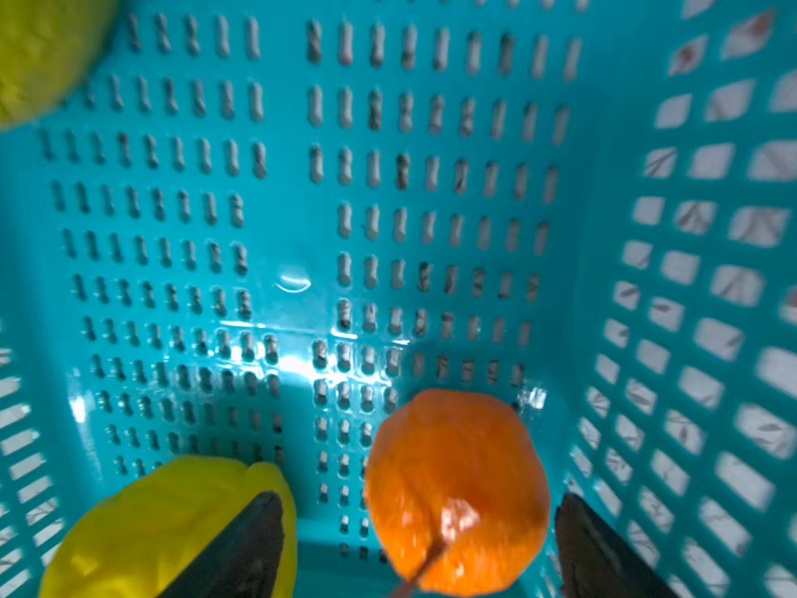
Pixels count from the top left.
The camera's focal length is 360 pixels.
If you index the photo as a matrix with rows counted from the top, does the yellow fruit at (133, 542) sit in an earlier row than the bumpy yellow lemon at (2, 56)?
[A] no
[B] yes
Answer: A
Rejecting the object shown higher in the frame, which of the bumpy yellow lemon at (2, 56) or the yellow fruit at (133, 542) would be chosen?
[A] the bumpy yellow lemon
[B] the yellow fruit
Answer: B
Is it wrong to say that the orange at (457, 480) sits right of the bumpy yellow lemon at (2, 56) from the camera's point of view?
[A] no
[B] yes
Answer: A
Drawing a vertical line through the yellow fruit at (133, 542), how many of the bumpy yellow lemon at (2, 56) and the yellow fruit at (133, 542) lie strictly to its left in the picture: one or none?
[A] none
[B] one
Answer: B
